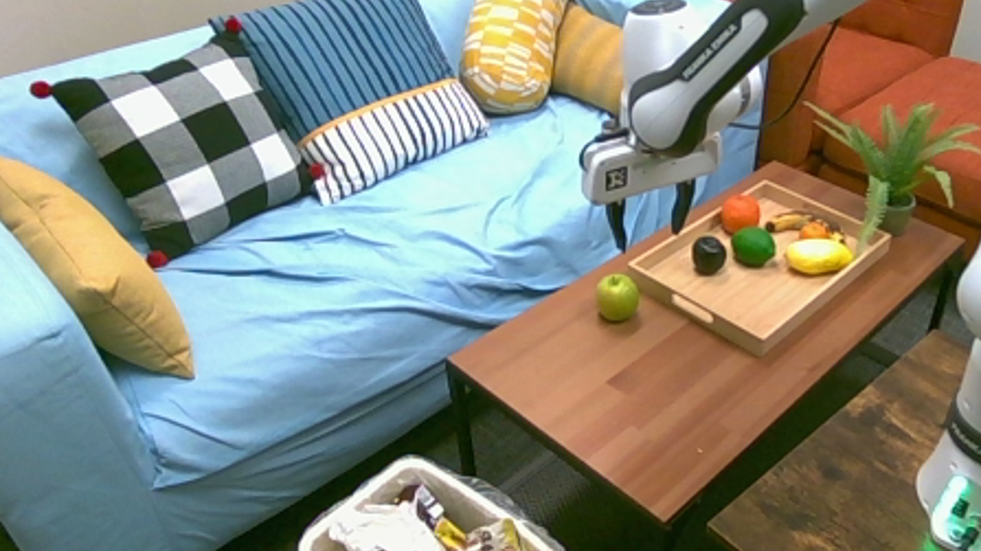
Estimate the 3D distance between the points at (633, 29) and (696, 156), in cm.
21.9
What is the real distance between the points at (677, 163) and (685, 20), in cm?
21.4
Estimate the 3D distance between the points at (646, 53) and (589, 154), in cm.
15.2
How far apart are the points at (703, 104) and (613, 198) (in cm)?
26.5
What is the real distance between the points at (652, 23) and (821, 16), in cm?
23.0
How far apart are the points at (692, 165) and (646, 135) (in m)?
0.228
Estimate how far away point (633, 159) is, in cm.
113.2
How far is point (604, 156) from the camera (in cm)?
110.9
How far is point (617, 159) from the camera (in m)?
1.119
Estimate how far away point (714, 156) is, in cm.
119.4
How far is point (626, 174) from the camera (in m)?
1.141
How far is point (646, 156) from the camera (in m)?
1.143
